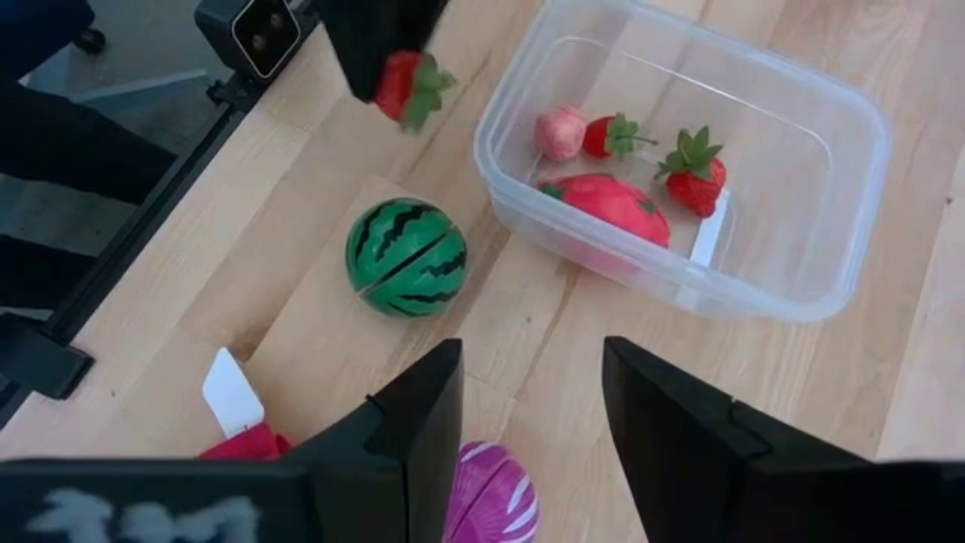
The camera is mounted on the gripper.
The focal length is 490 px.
The striped watermelon ball has a width of 2.3 inches.
